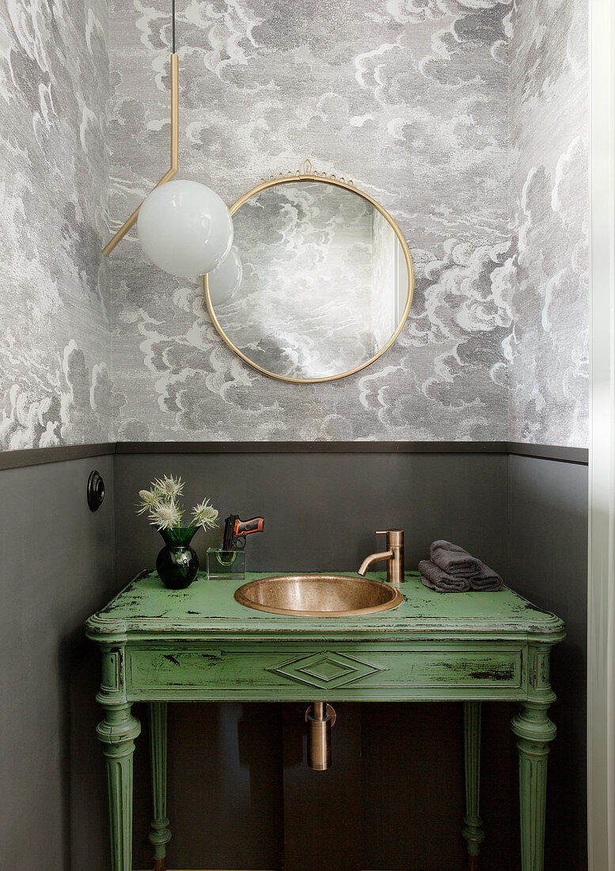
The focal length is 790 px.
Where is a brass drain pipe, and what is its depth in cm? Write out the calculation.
Pixel: (320, 734)
Edges: (319, 770), (320, 702)
Span in the image = √((320 - 319)² + (770 - 702)²) = 68 px
Physical span ≈ 15.2 cm
Distance = focal length · physical span / span in the image = 790 · 15.2 / 68 = 176.6 cm
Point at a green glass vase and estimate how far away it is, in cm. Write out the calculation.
Pixel: (178, 557)
Edges: (175, 589), (180, 526)
Span in the image = √((180 - 175)² + (589 - 526)²) = 63 px
Physical span ≈ 14.6 cm
Distance = focal length · physical span / span in the image = 790 · 14.6 / 63 = 183.1 cm
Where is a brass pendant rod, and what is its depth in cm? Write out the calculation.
Pixel: (172, 153)
Edges: (108, 255), (178, 58)
Span in the image = √((178 - 108)² + (255 - 58)²) = 209 px
Physical span ≈ 46.8 cm
Distance = focal length · physical span / span in the image = 790 · 46.8 / 209 = 176.9 cm
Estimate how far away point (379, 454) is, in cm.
204.8
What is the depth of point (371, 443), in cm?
203.9
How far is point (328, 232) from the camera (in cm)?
203.6
